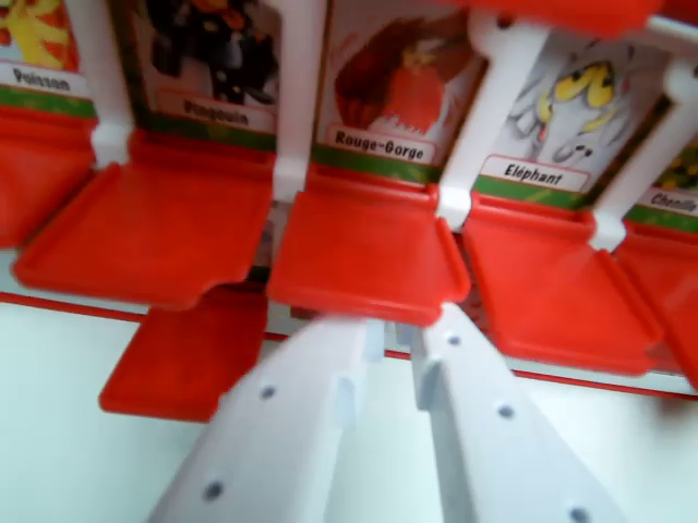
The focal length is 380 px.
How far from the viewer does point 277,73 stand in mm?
64

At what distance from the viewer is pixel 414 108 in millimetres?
67

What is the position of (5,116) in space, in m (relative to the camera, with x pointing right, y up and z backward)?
(-0.061, 0.024, -0.066)

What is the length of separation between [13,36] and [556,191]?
0.336 feet

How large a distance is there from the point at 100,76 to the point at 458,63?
0.06m

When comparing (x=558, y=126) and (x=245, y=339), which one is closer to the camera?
(x=558, y=126)

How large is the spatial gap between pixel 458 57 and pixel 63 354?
12.9 cm

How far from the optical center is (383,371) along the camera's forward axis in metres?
0.12

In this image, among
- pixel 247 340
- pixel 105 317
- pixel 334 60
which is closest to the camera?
pixel 334 60

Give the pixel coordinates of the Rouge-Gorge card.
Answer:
(398, 98)

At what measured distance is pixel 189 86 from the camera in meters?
0.07

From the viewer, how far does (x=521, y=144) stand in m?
0.07

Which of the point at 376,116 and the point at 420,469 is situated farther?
the point at 420,469

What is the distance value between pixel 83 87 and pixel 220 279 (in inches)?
1.91

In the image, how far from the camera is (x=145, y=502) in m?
0.11

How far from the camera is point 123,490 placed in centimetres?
11.0

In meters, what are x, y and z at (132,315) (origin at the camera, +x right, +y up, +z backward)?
(-0.064, -0.019, -0.111)

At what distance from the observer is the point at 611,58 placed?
0.06 m
